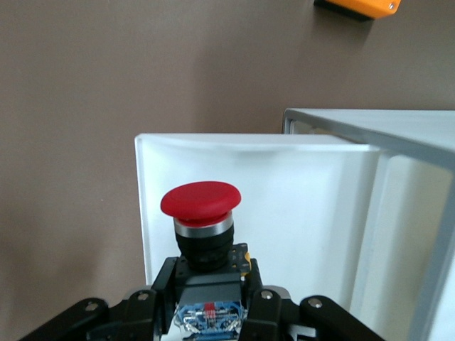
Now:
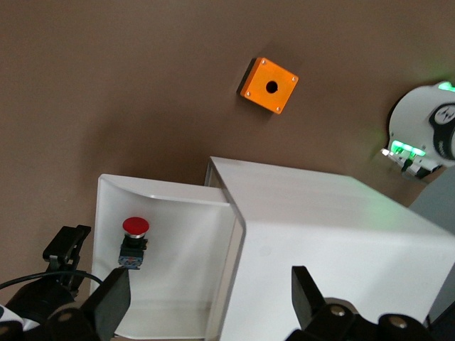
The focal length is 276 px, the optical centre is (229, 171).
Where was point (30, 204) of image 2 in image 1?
[60, 211]
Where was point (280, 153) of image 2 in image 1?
[385, 91]
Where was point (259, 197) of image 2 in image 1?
[416, 128]
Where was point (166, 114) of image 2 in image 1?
[217, 55]
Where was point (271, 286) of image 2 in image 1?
out of view
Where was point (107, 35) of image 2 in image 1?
out of view
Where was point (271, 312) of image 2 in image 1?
out of view
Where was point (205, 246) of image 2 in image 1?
[315, 234]
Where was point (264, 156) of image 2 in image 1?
[362, 99]
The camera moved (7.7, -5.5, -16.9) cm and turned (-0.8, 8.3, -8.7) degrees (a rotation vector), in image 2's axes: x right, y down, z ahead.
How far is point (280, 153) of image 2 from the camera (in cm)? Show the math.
In image 1: (385, 91)
Lens distortion: small
Corrected for the turn = (385, 91) rotated by (0.8, -8.3, 8.7) degrees = (346, 113)
Disparity in x = 346 − 280 = 66 px
Pixels from centre = 346 − 229 = 117 px
Depth = (focal length × move right − pixels from centre × move ahead) ÷ disparity = (276 × 7.7 − 117 × (-16.9)) ÷ 66 = (2125.2 − (-1977.3)) ÷ 66 = 4102.5 ÷ 66 = 62.2 cm
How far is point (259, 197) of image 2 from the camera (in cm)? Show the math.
In image 1: (416, 128)
Lens distortion: small
Corrected for the turn = (416, 128) rotated by (0.8, -8.3, 8.7) degrees = (367, 151)
Disparity in x = 367 − 259 = 108 px
Pixels from centre = 367 − 229 = 138 px
Depth = (focal length × move right − pixels from centre × move ahead) ÷ disparity = (276 × 7.7 − 138 × (-16.9)) ÷ 108 = (2125.2 − (-2332.2)) ÷ 108 = 4457.4 ÷ 108 = 41.3 cm
